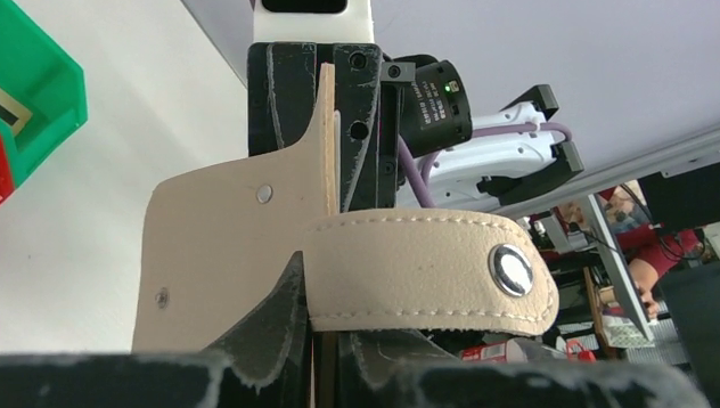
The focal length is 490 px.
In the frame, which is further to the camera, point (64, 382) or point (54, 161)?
point (54, 161)

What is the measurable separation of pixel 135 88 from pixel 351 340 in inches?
25.39

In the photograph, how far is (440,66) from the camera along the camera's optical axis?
1.024 ft

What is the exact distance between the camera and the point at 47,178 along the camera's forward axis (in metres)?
0.484

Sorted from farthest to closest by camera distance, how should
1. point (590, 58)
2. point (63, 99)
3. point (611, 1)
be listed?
point (590, 58), point (611, 1), point (63, 99)

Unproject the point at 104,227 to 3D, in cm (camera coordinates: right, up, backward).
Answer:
(-28.0, -2.6, -52.2)

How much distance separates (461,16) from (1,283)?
70.2cm

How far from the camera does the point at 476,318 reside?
9.3cm

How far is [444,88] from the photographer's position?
30.6 centimetres

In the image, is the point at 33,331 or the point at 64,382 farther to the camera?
the point at 33,331

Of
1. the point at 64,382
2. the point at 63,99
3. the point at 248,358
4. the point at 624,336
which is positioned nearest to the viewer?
the point at 64,382

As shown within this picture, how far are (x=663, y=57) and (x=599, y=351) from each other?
9.941ft

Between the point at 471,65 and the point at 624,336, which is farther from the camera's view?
the point at 624,336

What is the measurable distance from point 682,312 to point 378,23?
4192mm

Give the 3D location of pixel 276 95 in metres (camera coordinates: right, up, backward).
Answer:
(-0.036, 0.047, -0.209)

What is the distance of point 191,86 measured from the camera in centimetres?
72.7

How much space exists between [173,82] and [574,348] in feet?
14.942

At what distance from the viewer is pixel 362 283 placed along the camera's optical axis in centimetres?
9.4

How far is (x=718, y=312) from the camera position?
375.4 cm

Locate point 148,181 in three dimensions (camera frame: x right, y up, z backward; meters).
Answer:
(-0.262, 0.028, -0.594)

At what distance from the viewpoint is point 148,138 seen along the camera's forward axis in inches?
24.32

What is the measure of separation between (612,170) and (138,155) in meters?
0.750

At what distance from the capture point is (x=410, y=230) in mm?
97
